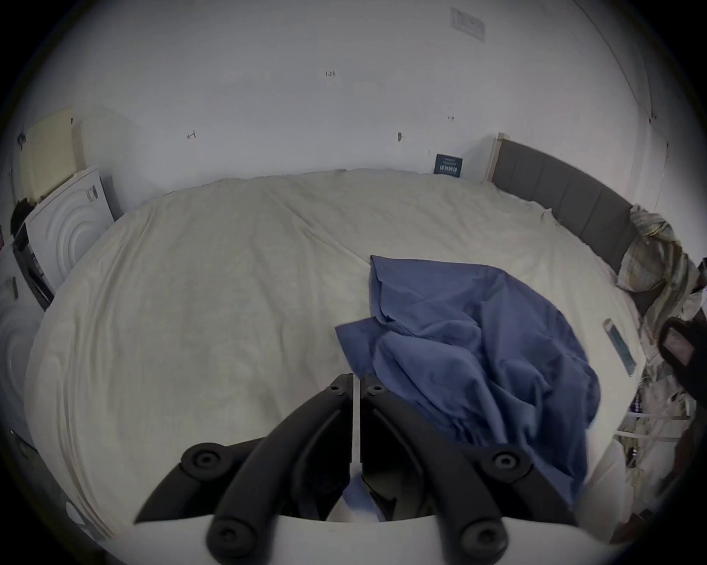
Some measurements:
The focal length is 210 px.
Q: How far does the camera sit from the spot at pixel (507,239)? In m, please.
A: 0.446
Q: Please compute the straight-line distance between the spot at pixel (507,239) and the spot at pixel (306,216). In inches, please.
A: 20.0
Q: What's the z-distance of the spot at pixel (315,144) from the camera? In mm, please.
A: 787
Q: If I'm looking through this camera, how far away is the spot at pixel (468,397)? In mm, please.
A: 159
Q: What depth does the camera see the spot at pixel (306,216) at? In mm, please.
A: 451
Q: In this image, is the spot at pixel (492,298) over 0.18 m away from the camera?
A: yes
